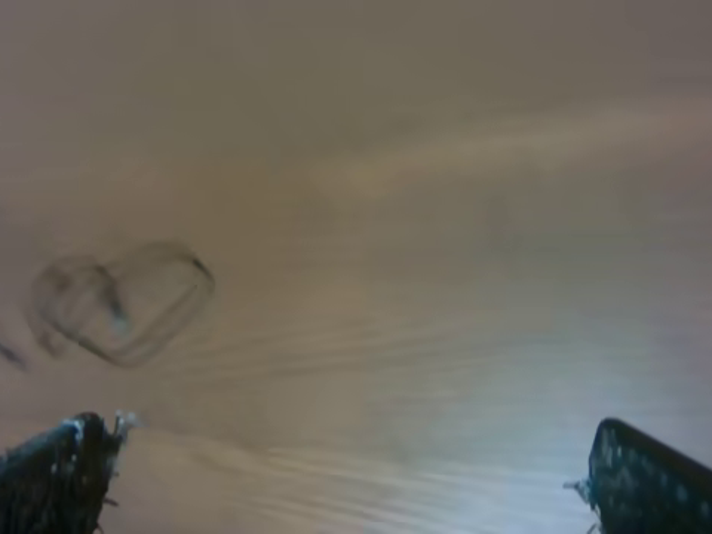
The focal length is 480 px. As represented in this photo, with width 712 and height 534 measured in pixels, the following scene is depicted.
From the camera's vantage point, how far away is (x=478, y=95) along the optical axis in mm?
517

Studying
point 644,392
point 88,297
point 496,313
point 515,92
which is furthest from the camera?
point 88,297

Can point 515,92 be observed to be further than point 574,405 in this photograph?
Yes

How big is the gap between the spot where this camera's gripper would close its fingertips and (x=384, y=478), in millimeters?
318

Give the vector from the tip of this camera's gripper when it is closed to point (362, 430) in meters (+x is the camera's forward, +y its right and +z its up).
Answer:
(0.315, 0.005, -0.105)

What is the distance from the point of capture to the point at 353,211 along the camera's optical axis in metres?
0.55

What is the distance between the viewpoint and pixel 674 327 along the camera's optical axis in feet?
1.20

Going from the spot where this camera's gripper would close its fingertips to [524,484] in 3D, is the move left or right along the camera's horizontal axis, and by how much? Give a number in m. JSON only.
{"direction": "right", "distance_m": 0.121}

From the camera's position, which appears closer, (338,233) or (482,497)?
(482,497)

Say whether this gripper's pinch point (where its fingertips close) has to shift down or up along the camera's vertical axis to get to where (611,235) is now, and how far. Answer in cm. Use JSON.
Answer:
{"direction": "up", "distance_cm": 6.3}

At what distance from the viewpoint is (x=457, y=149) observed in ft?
1.80

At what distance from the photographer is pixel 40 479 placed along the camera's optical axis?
0.233ft

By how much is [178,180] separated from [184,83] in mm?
184

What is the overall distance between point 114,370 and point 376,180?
373 mm

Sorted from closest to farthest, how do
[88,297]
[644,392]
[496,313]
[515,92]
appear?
[644,392] → [496,313] → [515,92] → [88,297]

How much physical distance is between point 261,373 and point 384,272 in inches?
6.24

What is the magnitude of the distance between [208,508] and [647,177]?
0.50m

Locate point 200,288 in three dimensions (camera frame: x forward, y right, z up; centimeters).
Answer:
(57.5, -18.4, -2.5)

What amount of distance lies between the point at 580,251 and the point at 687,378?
132 mm

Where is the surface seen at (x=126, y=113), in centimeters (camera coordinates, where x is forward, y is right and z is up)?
(62.6, -29.9, 20.0)

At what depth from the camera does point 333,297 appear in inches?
19.59

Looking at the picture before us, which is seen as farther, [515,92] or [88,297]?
[88,297]

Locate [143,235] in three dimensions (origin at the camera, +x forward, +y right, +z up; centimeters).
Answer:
(67.5, -29.8, 4.5)

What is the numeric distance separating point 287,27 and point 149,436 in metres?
0.44

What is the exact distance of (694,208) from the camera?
1.345 feet

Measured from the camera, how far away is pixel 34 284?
2.320 ft

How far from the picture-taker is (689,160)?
437mm
